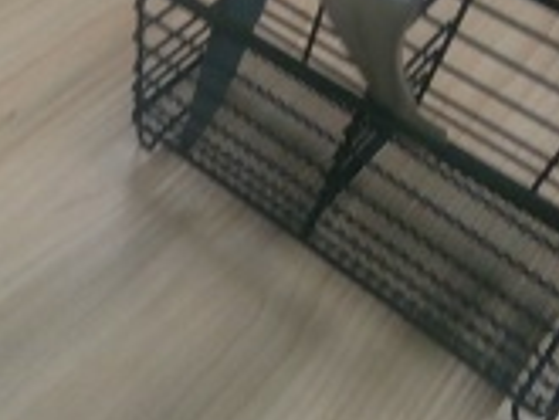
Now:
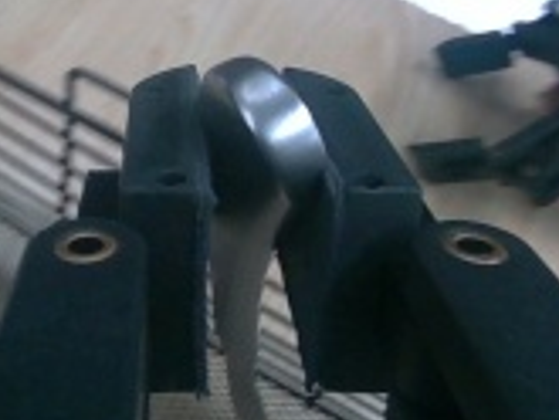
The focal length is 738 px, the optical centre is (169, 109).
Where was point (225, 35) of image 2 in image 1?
out of view
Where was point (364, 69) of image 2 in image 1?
out of view
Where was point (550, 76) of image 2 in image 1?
out of view
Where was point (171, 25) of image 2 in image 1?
out of view
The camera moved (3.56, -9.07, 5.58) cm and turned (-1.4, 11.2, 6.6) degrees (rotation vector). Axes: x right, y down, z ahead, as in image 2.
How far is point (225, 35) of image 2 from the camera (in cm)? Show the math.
In image 1: out of view, so can't triangulate
Depth ~ 43.5 cm
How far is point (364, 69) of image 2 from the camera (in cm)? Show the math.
In image 1: out of view, so can't triangulate
Depth ~ 43.7 cm
